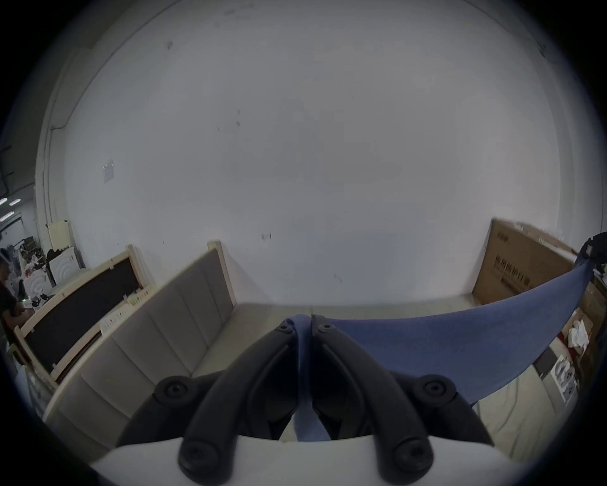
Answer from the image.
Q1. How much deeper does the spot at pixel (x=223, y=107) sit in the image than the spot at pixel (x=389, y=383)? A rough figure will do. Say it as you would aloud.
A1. Fifty-seven centimetres

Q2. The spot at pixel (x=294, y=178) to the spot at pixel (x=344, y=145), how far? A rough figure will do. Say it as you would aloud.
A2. Twenty-five centimetres

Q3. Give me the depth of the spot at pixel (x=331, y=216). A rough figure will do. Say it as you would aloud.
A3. Seventy-six centimetres

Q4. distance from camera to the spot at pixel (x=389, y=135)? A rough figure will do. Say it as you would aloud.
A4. Sixty centimetres

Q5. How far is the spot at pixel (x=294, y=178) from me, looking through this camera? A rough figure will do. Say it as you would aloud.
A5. Seventy-two centimetres

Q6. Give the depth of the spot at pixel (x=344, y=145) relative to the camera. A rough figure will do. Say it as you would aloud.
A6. Sixty-five centimetres

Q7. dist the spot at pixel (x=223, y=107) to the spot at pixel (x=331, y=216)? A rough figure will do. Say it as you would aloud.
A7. Seventy-two centimetres

